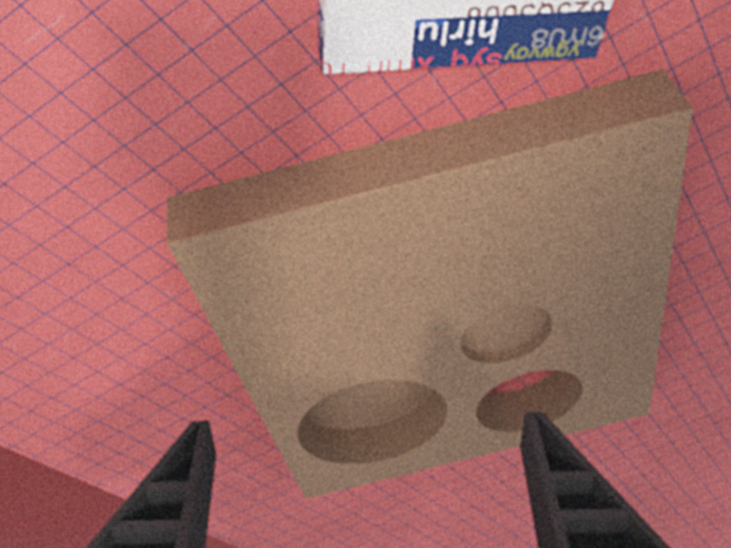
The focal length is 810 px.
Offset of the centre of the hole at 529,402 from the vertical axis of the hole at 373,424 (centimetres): 5.8 cm
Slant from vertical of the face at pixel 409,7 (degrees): 90 deg
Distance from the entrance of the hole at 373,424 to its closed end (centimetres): 1.5 cm
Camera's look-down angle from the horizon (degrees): 41 deg
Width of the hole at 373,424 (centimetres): 5.4 cm
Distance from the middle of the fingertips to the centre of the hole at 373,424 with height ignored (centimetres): 12.8 cm
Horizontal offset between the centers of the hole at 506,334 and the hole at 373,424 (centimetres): 6.1 cm
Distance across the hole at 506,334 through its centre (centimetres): 3.1 cm
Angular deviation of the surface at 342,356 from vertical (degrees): 90 deg
